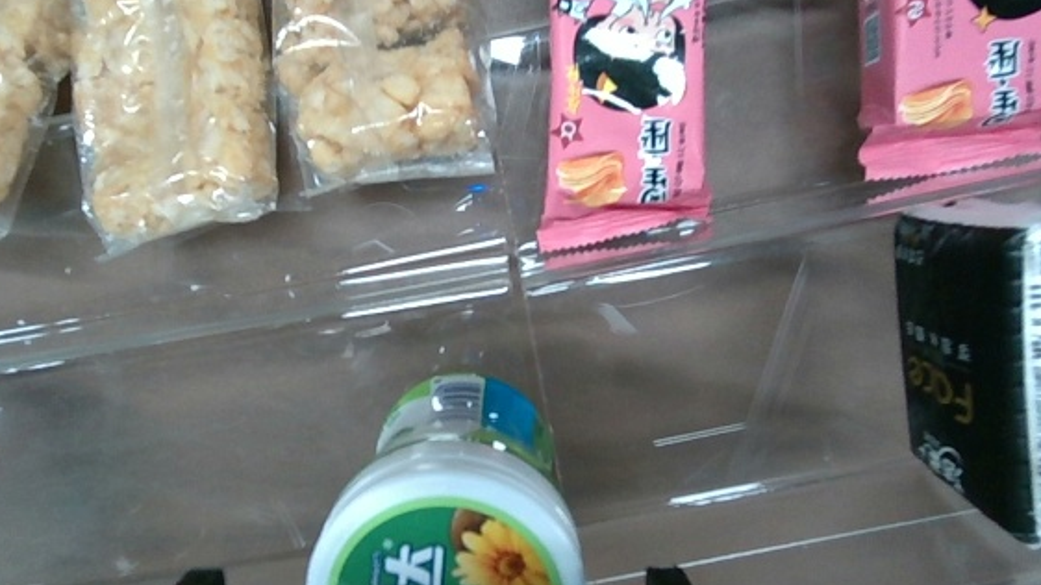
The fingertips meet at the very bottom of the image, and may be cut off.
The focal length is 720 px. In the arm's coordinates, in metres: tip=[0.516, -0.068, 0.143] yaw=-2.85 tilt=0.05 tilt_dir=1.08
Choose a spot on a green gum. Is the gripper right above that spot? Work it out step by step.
Green gum: pixel (449, 584)
Going straight down, the gripper lands at: (443, 575)
Offset right in the image ≈ 0.003 m
Offset up in the image ≈ 0.007 m
Image right, in the arm's axes = (cos(yaw), sin(yaw)) = (cos(-2.85), sin(-2.85)) = (-0.958, -0.287)
Image up, in the arm's axes = (-sin(yaw), cos(yaw)) = (0.287, -0.958)
Move = offset right * image right + offset up * image up = 0.003 * (-0.958, -0.287) + 0.007 * (0.287, -0.958) = (-0.001, -0.008) m
New position = tip + move = (0.516, -0.068) + (-0.001, -0.008) = (0.515, -0.076) m
Length of the move = sqrt((-0.001)^2 + (-0.008)^2) = 0.008 m
Lined up (within 0.02 m)? 0.008 < 0.02, so yes
